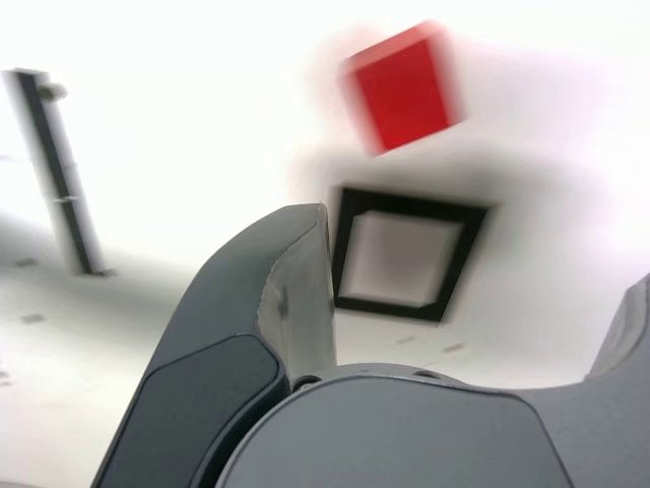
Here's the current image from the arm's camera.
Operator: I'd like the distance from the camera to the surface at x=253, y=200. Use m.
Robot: 0.25 m
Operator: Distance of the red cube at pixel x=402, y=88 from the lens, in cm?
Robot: 17 cm
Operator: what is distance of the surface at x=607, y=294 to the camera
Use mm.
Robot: 270 mm
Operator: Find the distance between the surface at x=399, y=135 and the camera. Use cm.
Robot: 18 cm
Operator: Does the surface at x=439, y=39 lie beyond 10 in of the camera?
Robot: Nope
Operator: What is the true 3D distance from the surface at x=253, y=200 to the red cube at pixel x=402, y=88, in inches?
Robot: 5 in
